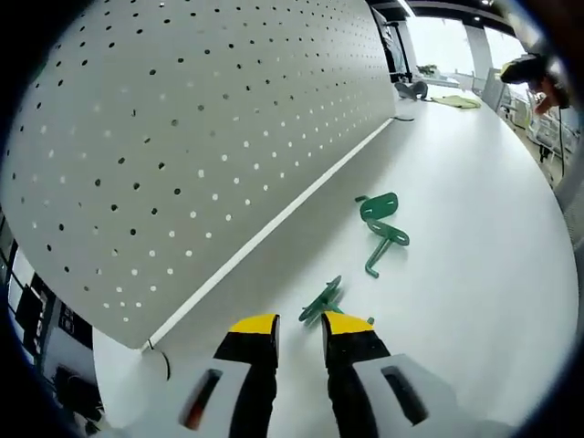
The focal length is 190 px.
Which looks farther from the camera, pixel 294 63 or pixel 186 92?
pixel 294 63

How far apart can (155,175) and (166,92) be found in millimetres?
68

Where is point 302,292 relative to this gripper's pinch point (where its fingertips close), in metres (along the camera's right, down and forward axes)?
(0.007, 0.007, 0.029)

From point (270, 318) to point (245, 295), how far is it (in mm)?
72

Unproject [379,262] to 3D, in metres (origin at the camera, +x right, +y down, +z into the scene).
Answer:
(0.070, 0.033, 0.152)

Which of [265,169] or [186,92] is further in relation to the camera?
[265,169]

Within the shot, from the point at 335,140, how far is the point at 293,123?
0.295 ft

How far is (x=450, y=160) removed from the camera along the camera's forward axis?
22.5 centimetres

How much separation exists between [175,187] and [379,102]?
427 millimetres

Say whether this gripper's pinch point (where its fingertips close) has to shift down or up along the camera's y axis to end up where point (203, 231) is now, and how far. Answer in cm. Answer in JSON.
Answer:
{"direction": "up", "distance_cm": 4.3}

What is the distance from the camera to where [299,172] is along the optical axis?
0.765 ft

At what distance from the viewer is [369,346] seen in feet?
0.213

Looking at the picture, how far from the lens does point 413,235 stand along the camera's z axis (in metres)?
0.158

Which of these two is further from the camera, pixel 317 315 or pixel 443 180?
pixel 443 180

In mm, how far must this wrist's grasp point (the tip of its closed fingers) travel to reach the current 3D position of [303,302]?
27

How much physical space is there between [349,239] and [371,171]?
0.433 ft

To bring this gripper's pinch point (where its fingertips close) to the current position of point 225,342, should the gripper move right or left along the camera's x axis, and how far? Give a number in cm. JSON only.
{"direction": "left", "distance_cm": 3.2}

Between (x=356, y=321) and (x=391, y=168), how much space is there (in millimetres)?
233

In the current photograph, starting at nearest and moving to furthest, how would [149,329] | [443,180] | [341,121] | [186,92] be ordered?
[186,92], [149,329], [443,180], [341,121]

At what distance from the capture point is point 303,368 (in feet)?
0.347

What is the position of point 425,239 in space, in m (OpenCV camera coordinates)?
(0.119, 0.015, 0.150)

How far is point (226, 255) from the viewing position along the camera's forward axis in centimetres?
19.0

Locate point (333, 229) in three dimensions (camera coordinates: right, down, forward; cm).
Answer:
(3.7, 0.6, 19.6)

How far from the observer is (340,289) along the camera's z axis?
0.145 m

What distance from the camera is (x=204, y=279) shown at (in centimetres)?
17.7

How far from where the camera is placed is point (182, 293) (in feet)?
0.522

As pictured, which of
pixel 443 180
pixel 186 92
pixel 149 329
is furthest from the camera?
pixel 443 180
